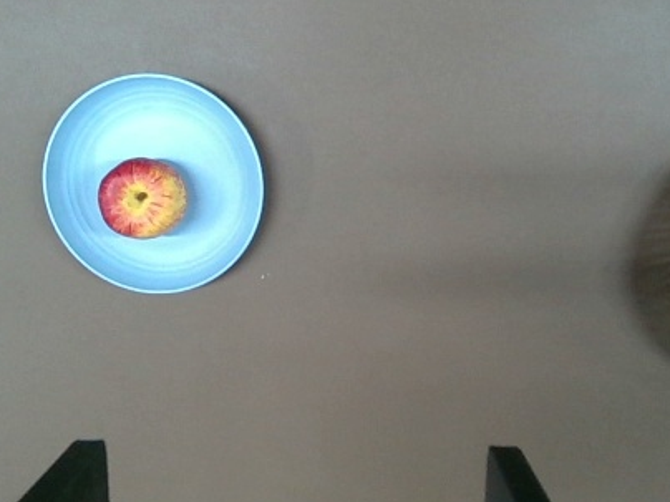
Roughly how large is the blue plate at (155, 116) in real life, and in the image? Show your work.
True size ≈ 19.8 cm
Endpoints: (43, 183), (262, 183)
Apparent size = 262 − 43 = 219 px
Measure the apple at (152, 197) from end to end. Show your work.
True size ≈ 7.2 cm
Endpoints: (98, 197), (186, 197)
Apparent size = 186 − 98 = 88 px
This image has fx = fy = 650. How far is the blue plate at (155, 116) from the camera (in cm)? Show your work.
Distance = focal length × true size / apparent size = 650 × 19.8 / 219 = 58.8 cm
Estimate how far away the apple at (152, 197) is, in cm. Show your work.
Distance = focal length × true size / apparent size = 650 × 7.2 / 88 = 53.2 cm
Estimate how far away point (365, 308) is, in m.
0.624
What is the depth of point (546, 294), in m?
0.619
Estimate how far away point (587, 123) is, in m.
0.585
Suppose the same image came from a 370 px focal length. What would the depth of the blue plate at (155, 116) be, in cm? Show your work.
Distance = focal length × true size / apparent size = 370 × 19.8 / 219 = 33.5 cm
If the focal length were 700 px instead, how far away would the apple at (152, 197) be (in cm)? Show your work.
Distance = focal length × true size / apparent size = 700 × 7.2 / 88 = 57.3 cm
